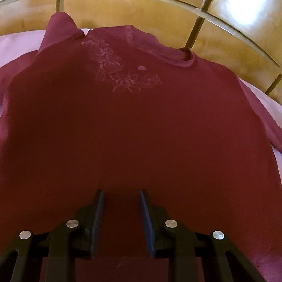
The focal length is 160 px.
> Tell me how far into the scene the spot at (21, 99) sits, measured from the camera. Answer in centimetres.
13.1 cm.
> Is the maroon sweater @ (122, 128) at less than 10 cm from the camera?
No.
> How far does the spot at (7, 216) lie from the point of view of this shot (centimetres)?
8.2 cm.
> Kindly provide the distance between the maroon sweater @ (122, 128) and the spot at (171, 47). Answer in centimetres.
24.9 cm.
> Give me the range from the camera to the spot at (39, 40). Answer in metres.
0.250 m.
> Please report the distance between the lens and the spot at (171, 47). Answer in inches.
11.5 in.
